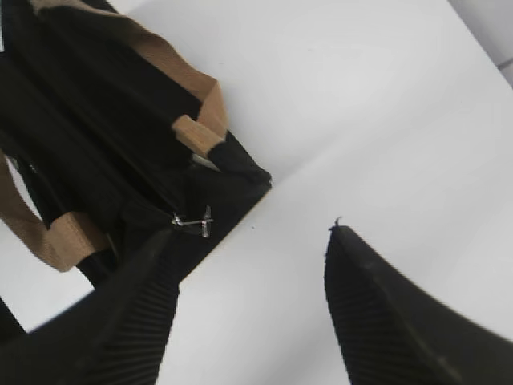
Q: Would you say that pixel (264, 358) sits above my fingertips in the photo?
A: no
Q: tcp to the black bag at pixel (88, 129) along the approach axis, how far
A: 229 mm
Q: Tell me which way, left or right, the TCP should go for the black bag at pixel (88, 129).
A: left
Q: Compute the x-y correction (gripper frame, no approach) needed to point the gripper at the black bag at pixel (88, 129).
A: left: 138 mm and down: 29 mm
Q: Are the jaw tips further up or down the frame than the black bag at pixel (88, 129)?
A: down
